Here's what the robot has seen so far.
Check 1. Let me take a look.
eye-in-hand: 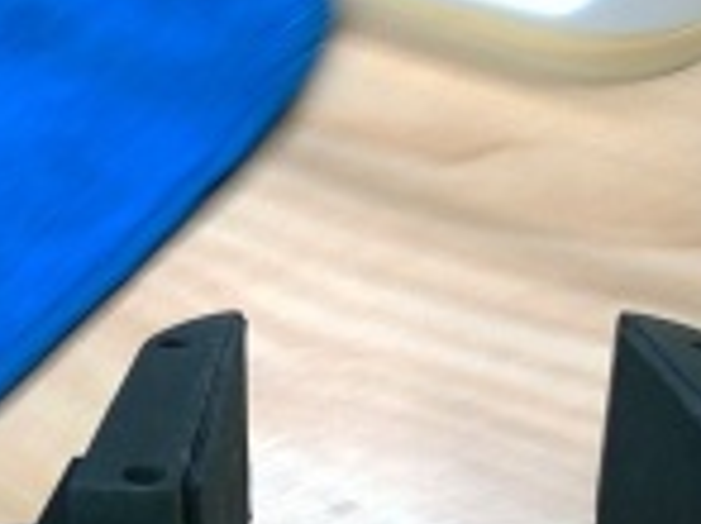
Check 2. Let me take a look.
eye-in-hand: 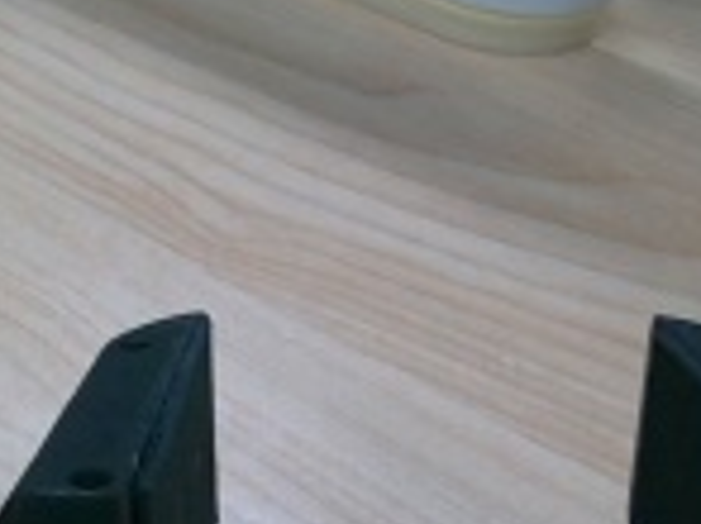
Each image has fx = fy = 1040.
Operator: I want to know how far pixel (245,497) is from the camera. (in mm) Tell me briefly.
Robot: Its depth is about 160 mm.
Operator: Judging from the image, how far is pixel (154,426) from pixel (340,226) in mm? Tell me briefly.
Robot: Roughly 133 mm.
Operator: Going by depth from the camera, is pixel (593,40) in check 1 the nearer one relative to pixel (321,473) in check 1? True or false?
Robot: false
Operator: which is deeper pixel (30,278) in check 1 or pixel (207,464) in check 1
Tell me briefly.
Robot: Pixel (30,278) in check 1, by depth.
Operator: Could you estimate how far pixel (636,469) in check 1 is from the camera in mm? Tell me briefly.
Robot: Estimated at 93 mm.
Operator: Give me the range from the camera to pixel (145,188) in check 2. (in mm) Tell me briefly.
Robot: Maybe 212 mm.
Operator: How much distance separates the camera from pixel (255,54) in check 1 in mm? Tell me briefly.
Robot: Pixel (255,54) in check 1 sits about 225 mm away.
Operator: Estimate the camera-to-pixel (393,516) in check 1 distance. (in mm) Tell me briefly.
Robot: 150 mm or so.
